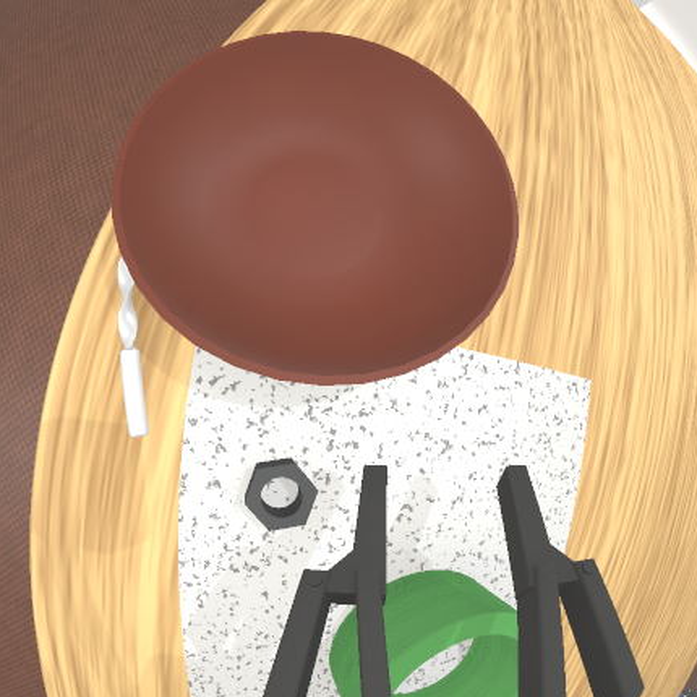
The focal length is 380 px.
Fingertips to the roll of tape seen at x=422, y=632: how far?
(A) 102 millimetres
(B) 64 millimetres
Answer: (B) 64 millimetres
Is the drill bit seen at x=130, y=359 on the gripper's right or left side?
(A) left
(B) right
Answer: (A) left
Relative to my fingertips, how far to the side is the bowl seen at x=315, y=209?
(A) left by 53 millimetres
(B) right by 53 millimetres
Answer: (A) left by 53 millimetres
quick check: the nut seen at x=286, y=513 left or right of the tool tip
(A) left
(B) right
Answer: (A) left
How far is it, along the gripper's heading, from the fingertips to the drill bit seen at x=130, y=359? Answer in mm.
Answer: 21 millimetres
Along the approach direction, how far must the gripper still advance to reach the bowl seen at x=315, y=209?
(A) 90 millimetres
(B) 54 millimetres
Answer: (A) 90 millimetres
